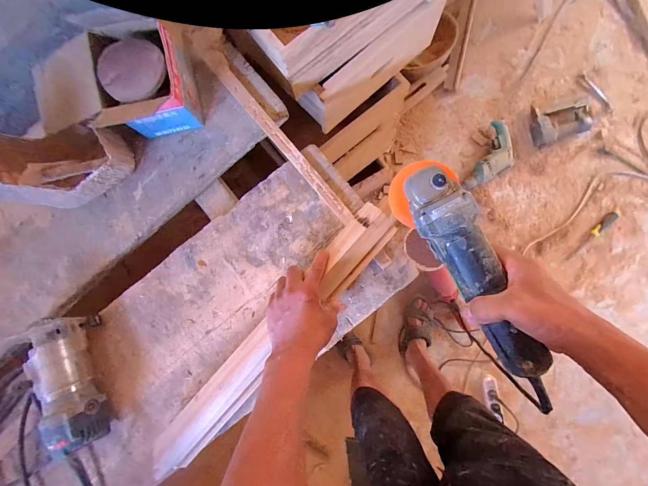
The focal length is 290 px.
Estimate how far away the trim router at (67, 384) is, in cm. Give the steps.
Edge pixels: (51, 319), (90, 443)
Actual size: about 22.3 cm
Apparent size = sqrt((90 - 51)^2 + (443 - 319)^2) = 130 px
Distance = focal length * actual size / apparent size = 290 * 22.3 / 130 = 49.7 cm
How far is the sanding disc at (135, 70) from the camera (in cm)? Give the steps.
Edge pixels: (96, 70), (166, 70)
Actual size: about 10.4 cm
Apparent size = 166 - 96 = 70 px
Distance = focal length * actual size / apparent size = 290 * 10.4 / 70 = 43.1 cm
